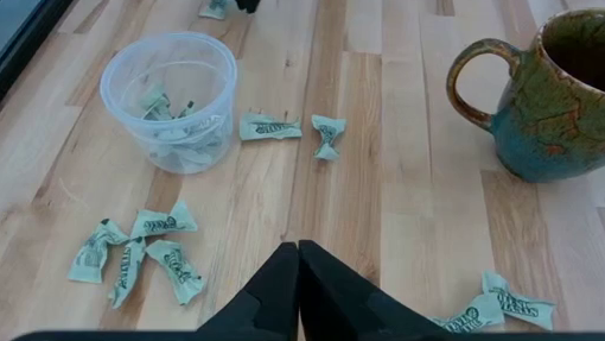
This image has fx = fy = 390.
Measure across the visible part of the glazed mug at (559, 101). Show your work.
Real size ≈ 11.1 cm
Edge pixels: (537, 33), (583, 173)
Apparent size = √((583 - 537)² + (173 - 33)²) = 147 px
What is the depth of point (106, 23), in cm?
47.4
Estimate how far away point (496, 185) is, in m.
0.332
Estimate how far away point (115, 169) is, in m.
0.354
